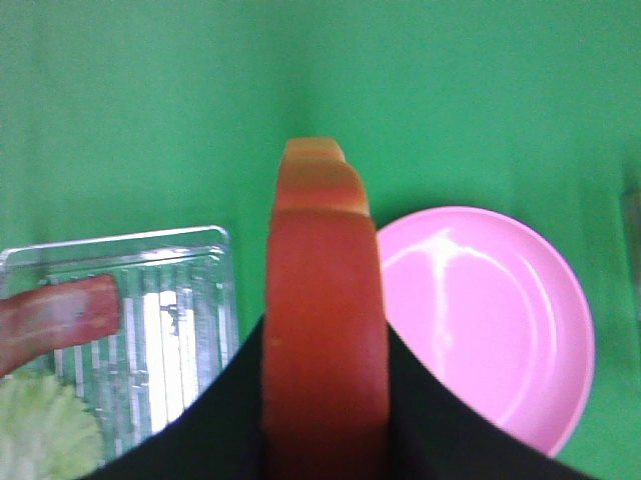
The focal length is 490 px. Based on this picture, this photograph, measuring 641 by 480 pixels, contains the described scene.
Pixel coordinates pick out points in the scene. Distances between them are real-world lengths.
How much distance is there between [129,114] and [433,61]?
0.781ft

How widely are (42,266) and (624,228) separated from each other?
44.0cm

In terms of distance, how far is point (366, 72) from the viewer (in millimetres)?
391

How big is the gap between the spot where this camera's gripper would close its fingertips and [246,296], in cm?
24.7

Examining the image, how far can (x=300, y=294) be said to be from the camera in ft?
0.244

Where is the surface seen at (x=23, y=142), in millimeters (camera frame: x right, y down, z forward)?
(-203, -52, 344)

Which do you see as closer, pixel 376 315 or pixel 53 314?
pixel 376 315

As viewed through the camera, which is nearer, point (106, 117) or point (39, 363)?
point (39, 363)

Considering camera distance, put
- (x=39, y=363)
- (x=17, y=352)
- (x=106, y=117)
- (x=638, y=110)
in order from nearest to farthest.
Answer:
1. (x=17, y=352)
2. (x=39, y=363)
3. (x=106, y=117)
4. (x=638, y=110)

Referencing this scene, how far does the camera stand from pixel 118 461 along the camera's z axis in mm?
63

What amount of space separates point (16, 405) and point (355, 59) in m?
0.325

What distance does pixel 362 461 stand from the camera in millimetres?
72

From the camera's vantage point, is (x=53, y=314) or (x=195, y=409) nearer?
(x=195, y=409)

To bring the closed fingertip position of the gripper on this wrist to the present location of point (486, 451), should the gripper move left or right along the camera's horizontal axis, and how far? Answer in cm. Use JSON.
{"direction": "right", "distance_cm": 2.2}

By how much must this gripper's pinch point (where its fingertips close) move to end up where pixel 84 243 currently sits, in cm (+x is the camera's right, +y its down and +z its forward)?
(-14.2, -1.6, 18.2)

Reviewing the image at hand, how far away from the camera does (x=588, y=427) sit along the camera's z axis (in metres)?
0.402

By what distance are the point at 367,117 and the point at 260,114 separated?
83mm

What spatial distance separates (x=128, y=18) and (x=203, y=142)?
0.345 feet

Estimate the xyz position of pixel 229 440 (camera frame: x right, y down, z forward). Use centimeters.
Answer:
(-1.2, 3.0, 6.8)

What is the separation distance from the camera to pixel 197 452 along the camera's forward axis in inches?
2.56

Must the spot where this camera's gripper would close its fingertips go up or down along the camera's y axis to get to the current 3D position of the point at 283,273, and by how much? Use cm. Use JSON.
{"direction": "up", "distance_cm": 2.3}

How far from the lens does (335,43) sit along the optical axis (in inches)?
15.29

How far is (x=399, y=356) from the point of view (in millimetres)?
94

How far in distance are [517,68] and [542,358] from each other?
0.235 meters

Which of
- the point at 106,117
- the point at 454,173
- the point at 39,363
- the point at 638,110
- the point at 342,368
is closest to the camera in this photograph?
the point at 342,368

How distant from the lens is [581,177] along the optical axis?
0.416m

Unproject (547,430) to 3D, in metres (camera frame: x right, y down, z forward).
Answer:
(0.169, 0.157, 0.368)
